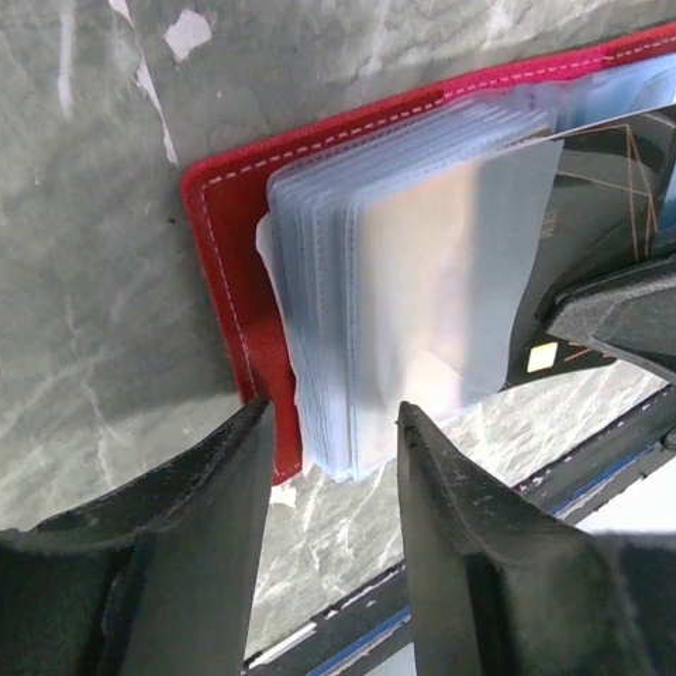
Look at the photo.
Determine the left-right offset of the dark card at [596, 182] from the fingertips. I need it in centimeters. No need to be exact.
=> 6 centimeters to the right
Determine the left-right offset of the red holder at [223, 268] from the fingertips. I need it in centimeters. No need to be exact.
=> 2 centimeters to the left
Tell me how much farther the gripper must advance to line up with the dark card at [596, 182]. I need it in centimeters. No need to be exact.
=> approx. 4 centimeters
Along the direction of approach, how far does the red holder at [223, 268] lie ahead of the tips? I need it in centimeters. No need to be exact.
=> approx. 1 centimeter
